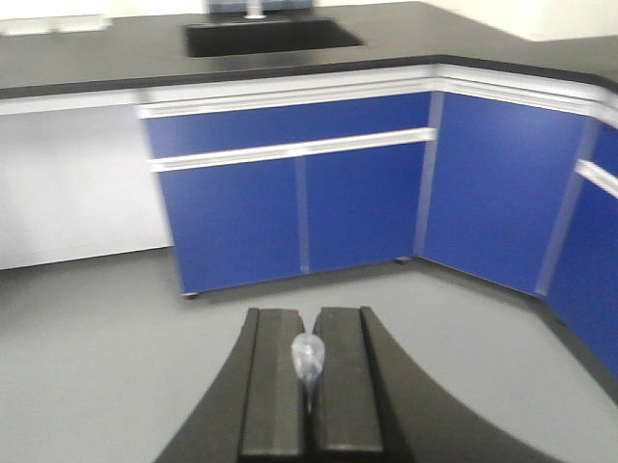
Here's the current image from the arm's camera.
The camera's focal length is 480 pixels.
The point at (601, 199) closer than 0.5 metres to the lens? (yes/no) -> no
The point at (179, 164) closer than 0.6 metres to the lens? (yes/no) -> no
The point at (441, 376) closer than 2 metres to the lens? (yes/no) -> yes
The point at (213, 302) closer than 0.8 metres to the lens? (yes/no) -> no
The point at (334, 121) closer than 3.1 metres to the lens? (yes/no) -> yes
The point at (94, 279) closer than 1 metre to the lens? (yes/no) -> no
